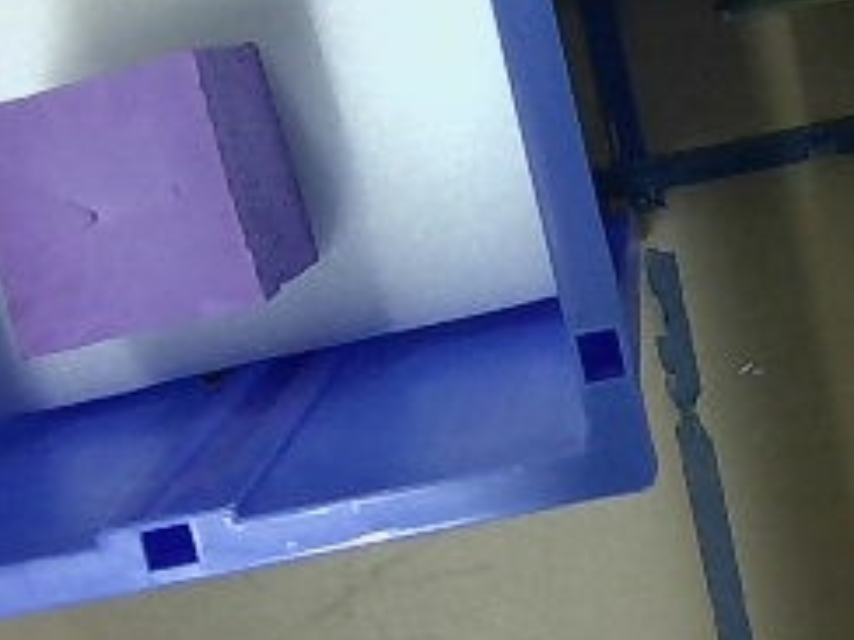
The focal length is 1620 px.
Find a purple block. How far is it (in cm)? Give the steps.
Position in the image: (141, 211)
Edge pixels: (102, 77), (172, 323)
Size in pixels = √((172 - 102)² + (323 - 77)²) = 256 px
Real size ≈ 5.8 cm
Depth = focal length × real size / size in pixels = 1620 × 5.8 / 256 = 36.7 cm
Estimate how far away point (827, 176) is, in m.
0.458
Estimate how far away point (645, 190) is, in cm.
45.9
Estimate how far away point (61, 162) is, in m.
0.366
